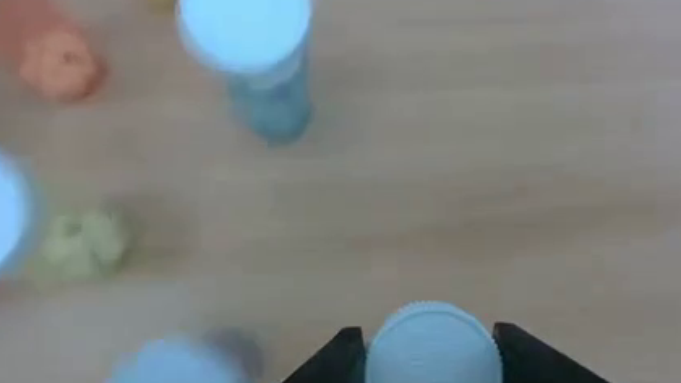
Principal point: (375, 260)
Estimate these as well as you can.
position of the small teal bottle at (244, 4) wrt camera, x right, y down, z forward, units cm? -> (-2.6, -5.0, 10.3)
